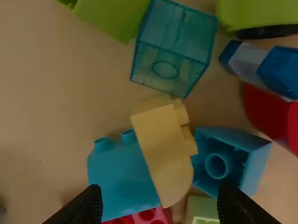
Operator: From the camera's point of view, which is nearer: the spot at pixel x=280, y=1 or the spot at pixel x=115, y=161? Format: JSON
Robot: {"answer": "spot at pixel x=280, y=1"}
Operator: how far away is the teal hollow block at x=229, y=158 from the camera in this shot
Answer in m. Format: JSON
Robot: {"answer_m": 0.112}
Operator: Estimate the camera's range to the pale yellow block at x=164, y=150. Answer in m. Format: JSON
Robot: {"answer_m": 0.101}
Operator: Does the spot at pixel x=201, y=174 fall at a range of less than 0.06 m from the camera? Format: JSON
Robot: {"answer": false}
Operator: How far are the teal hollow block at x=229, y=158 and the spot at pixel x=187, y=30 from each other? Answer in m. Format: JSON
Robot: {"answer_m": 0.066}
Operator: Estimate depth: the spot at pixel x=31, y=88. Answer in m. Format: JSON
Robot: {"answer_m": 0.130}
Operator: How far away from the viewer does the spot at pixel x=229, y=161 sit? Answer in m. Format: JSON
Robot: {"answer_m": 0.111}
